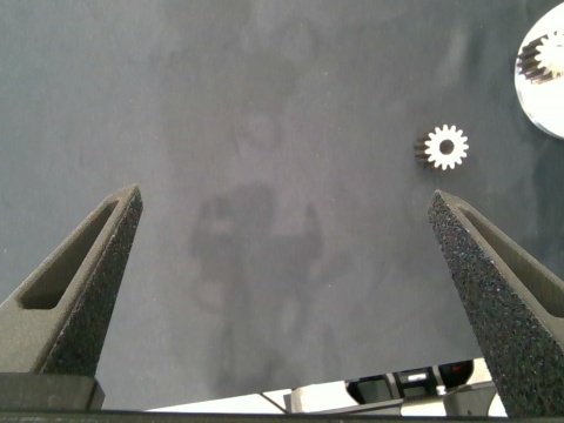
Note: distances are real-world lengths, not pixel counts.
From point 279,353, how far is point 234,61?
That's roughly 305 millimetres.
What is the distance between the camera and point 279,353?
The camera is 407 millimetres from point 279,353.
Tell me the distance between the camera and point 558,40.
Estimated at 384 millimetres.
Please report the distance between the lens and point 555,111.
Roughly 404 millimetres from the viewpoint.
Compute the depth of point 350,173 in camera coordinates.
397 millimetres from the camera.
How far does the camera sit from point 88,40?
360 millimetres or so.
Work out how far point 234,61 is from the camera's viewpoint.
About 376 millimetres.
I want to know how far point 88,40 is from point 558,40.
Looks like 456 millimetres.
